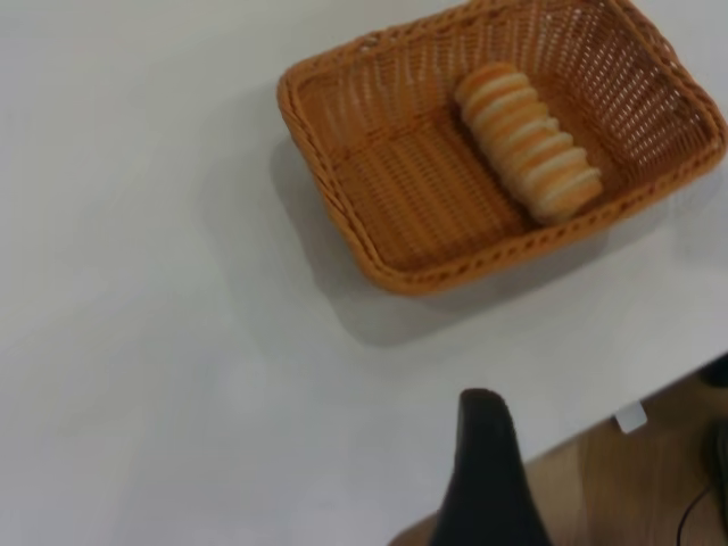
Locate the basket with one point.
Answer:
(374, 246)

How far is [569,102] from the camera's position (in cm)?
58.7

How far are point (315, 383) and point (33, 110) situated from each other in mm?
320

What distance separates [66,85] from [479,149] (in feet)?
1.122

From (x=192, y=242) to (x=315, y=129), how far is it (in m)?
0.125

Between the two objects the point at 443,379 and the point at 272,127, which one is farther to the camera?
the point at 272,127

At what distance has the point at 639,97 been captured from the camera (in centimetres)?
53.9

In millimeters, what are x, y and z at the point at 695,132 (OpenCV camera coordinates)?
(231, -106, 502)

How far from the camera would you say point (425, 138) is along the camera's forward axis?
57.0 centimetres

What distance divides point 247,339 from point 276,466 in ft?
0.301

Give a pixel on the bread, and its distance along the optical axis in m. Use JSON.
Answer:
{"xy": [528, 156], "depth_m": 0.509}

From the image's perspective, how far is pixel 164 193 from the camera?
539mm

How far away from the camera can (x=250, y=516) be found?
436 mm

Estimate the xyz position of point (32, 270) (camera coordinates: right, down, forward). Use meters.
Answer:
(-0.239, -0.008, 0.496)

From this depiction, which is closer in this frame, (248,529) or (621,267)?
(248,529)

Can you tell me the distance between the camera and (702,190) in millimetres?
606

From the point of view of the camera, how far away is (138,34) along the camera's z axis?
614mm

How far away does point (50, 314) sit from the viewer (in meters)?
0.481
